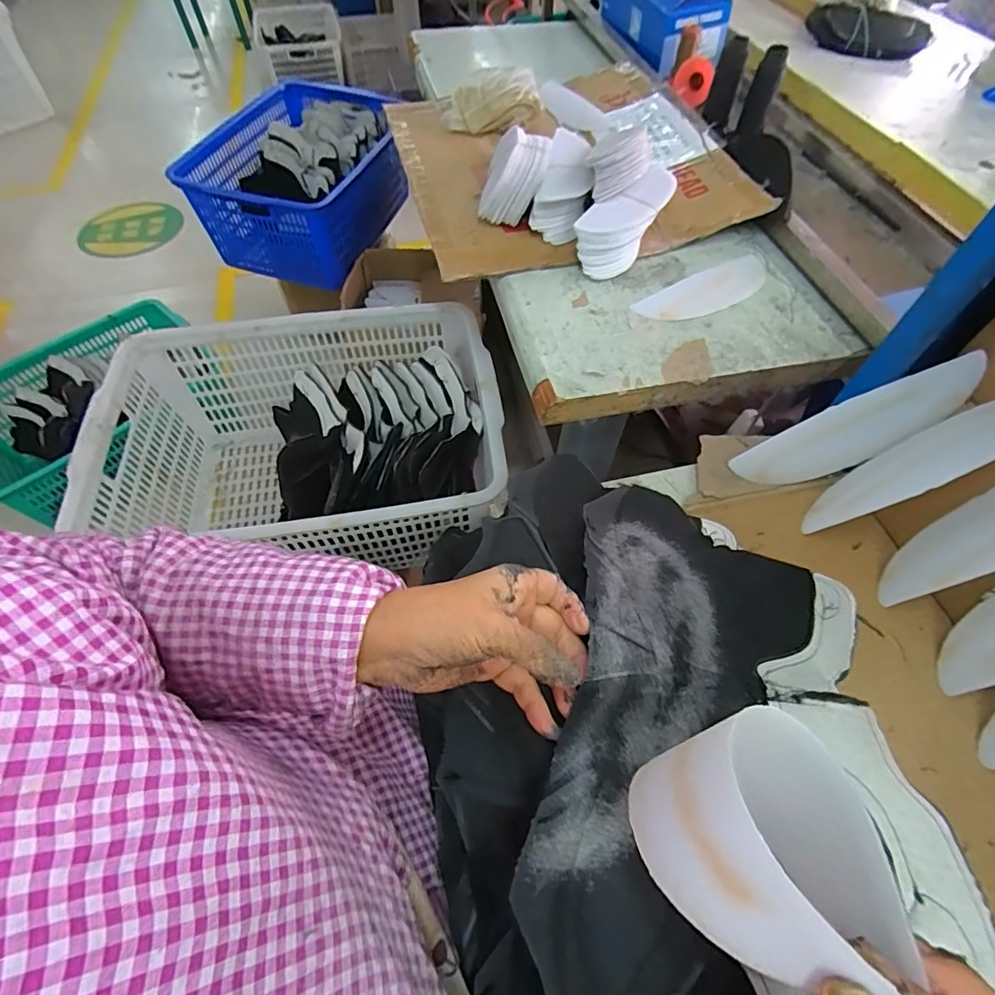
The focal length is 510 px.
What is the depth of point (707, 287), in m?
0.674
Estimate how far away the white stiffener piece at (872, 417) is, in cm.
51.9
